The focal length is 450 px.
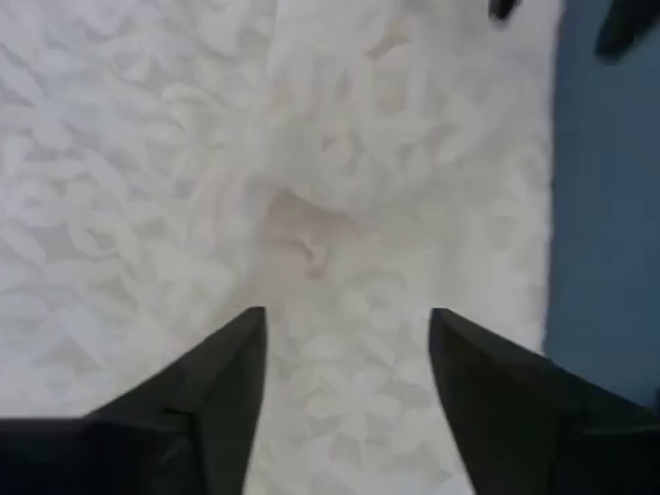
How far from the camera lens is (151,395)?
0.063 meters

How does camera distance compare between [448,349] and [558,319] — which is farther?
[558,319]

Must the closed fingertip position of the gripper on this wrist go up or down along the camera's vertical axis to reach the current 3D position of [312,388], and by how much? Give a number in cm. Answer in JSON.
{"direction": "down", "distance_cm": 4.1}

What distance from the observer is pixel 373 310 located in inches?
7.87

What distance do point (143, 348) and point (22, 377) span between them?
0.163 ft

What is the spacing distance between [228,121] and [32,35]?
95 millimetres

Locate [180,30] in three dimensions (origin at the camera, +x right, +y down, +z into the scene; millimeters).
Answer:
(-69, -99, 202)

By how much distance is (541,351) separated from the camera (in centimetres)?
20.8

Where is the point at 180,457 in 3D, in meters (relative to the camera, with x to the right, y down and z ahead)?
(-0.018, 0.025, 0.052)

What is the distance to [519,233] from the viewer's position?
0.695ft

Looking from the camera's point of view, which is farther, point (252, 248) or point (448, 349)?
point (252, 248)

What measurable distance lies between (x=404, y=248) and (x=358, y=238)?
2.2cm

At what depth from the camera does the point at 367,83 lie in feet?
0.691

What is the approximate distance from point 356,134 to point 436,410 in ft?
0.428

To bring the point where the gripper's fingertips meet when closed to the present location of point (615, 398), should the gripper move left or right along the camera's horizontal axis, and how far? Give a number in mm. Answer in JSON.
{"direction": "right", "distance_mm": 35}

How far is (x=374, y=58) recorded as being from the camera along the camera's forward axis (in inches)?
8.37

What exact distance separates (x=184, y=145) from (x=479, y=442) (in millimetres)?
168

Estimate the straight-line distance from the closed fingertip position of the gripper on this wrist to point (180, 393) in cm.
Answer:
5.5

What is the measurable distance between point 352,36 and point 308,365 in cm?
15.4

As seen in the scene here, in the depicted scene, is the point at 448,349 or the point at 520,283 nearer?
the point at 448,349

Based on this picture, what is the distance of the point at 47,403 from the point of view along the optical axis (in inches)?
7.04

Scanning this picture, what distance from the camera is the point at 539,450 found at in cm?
6.5

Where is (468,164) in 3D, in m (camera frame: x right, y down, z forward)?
(0.065, -0.039, 0.212)

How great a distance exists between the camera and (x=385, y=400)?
197 mm

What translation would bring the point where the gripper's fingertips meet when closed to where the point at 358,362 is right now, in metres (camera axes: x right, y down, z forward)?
(0.005, 0.031, 0.087)
